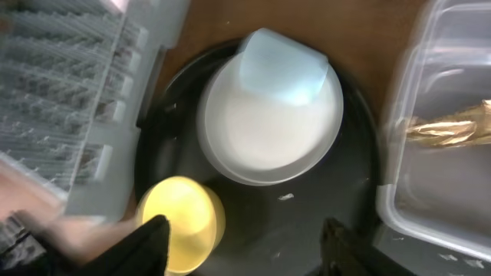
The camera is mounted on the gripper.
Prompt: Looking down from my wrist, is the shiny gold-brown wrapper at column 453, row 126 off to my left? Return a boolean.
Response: False

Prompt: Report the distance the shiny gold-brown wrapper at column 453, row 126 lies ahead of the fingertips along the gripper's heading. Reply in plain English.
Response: In the gripper's forward direction, the gap from the tips to the shiny gold-brown wrapper at column 453, row 126 measures 0.146m.

